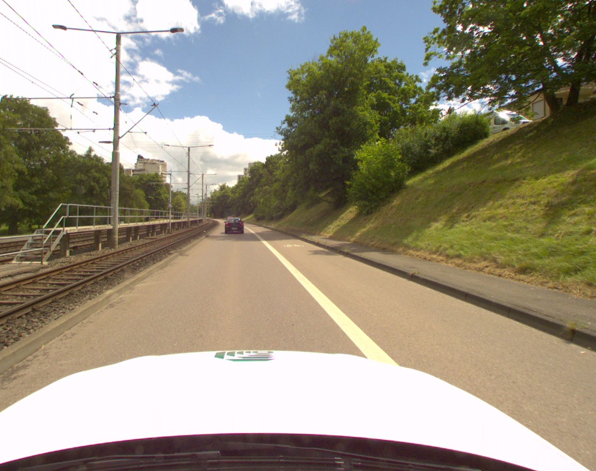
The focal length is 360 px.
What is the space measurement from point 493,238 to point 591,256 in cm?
285

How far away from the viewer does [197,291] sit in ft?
23.5

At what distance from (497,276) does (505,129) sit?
2263 centimetres

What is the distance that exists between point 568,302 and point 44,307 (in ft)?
27.3

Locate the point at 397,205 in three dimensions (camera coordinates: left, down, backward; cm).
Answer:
(-489, -154, -1945)

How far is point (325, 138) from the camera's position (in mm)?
28126

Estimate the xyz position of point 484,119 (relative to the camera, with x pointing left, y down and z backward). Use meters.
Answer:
(-12.85, -8.14, -27.59)

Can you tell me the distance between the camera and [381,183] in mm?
21216

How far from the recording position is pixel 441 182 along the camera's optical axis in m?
18.6

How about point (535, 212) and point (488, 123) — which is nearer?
point (535, 212)

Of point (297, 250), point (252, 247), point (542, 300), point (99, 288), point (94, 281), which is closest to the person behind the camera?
point (542, 300)

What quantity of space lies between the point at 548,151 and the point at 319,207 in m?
24.6

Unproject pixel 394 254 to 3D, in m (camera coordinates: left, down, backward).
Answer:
(-3.13, 0.60, -12.98)

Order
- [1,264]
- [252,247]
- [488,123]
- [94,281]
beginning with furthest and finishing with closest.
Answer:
[488,123], [252,247], [1,264], [94,281]

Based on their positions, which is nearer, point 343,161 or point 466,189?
point 466,189

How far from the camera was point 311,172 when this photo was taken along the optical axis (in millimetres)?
30325

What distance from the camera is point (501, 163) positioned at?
56.1 feet

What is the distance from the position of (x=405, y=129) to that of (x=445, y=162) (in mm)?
5849

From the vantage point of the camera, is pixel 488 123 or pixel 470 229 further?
pixel 488 123

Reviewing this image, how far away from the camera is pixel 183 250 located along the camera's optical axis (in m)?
14.9

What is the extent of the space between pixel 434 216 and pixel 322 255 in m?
4.41

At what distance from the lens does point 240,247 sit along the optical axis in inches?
709

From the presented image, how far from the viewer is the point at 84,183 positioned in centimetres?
3901
